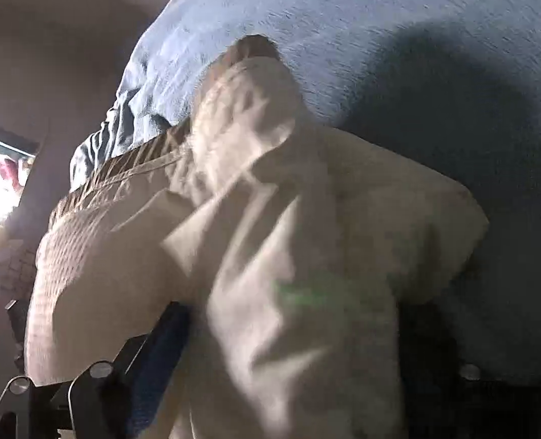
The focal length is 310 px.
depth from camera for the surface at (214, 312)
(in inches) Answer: 3.8
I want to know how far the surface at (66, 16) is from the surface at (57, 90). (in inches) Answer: 20.8
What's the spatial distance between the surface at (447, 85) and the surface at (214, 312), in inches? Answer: 4.2
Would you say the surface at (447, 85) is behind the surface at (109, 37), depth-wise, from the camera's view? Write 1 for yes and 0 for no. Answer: 0
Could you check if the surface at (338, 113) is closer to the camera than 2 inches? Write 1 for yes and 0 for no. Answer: 0
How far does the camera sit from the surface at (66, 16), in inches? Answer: 53.9
